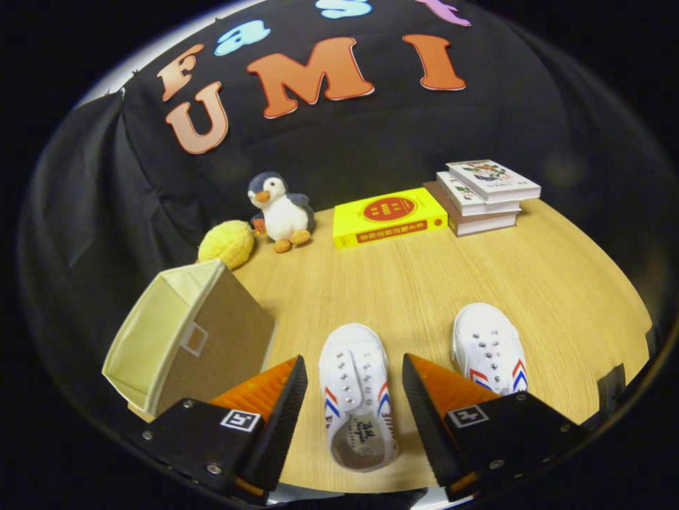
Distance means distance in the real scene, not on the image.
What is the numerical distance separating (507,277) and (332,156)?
0.642 meters

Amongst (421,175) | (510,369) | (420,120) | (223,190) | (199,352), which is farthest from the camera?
(223,190)

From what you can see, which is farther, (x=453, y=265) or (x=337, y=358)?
(x=453, y=265)

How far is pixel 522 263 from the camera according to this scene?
330mm

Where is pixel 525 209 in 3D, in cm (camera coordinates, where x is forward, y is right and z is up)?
(45.3, 48.4, 14.5)

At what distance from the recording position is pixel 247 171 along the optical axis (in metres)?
0.760

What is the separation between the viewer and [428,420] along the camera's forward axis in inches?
2.77

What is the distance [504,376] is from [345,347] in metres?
0.179

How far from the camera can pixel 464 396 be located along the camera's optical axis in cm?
7.7

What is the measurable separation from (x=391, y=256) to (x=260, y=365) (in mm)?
332

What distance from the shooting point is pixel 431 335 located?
283 millimetres

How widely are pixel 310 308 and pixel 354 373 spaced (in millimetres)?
197

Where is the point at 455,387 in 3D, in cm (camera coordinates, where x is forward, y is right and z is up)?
(8.7, 5.7, -7.5)

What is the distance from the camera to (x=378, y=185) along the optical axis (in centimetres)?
75.2

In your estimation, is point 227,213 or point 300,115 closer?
point 300,115

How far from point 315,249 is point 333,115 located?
1.604 ft

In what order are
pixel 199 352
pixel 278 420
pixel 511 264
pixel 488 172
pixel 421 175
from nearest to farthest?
1. pixel 278 420
2. pixel 199 352
3. pixel 511 264
4. pixel 488 172
5. pixel 421 175

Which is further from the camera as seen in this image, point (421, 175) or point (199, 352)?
point (421, 175)

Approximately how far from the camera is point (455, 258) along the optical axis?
1.314 ft

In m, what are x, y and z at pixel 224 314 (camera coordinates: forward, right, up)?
(0.270, -0.152, -0.088)

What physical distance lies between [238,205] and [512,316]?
3.149 feet

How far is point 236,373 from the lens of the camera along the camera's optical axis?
253mm

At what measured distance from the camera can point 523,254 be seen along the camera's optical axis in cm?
34.5
